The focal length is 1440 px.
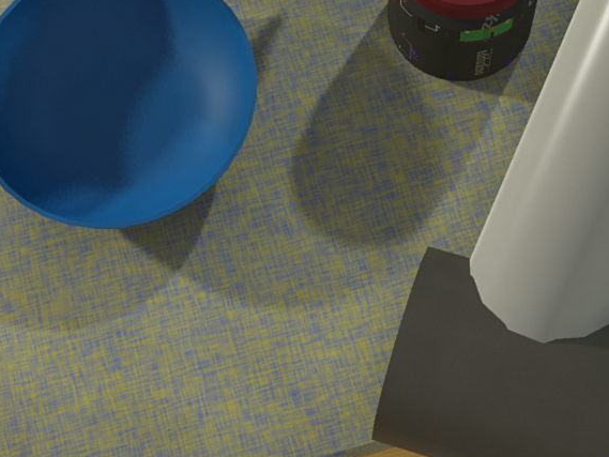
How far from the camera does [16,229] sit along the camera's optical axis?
837 mm

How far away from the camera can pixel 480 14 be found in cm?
76.7

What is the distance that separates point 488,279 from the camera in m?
0.579

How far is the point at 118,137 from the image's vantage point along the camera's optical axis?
0.847 meters

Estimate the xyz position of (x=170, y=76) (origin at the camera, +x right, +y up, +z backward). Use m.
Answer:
(-0.080, 0.091, -0.856)

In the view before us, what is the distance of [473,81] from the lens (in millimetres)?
849

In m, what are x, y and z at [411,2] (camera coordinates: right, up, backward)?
(0.058, 0.122, -0.781)

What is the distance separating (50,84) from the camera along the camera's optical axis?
0.858 metres

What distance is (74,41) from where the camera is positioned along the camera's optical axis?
0.861 m

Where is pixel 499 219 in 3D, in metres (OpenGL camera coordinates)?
(0.078, 0.003, -0.580)

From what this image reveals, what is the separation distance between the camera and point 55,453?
797mm

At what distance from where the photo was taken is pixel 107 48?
86.4 centimetres

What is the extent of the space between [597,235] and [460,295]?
0.060 meters
